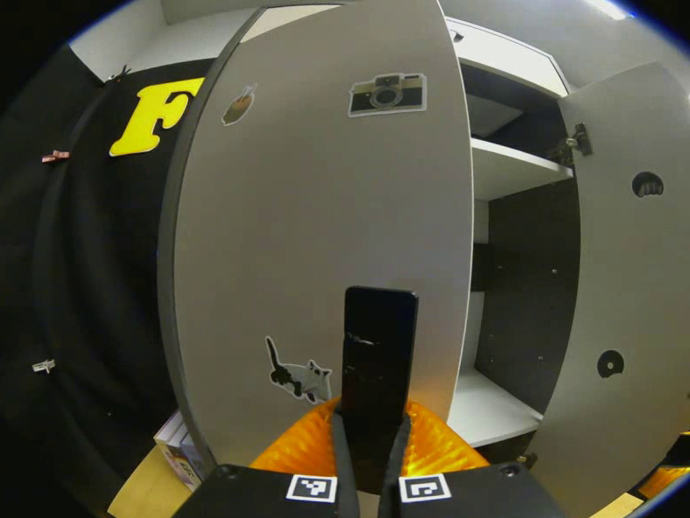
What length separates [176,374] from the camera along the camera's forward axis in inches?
6.90

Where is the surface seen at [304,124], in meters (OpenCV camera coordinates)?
(-0.026, -0.095, 0.155)

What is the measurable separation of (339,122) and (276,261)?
100 mm

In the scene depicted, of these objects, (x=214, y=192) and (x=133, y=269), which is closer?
(x=214, y=192)

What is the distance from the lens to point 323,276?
0.493ft

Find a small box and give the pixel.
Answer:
[181, 455]

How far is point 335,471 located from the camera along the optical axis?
6.7 cm

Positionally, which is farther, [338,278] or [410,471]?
[338,278]

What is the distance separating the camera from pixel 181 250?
0.587 ft

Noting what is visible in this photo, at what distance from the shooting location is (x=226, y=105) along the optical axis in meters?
0.175

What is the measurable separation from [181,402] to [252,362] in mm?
95

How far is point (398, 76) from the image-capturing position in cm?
14.7

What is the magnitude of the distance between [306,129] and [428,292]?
129 mm

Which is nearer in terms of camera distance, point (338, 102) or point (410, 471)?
point (410, 471)

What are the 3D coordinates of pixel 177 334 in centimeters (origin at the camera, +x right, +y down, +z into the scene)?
(-13.1, 6.3, 18.1)

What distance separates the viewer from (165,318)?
178 mm

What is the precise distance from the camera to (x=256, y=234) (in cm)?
16.1

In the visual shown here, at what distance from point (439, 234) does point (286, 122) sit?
123 millimetres
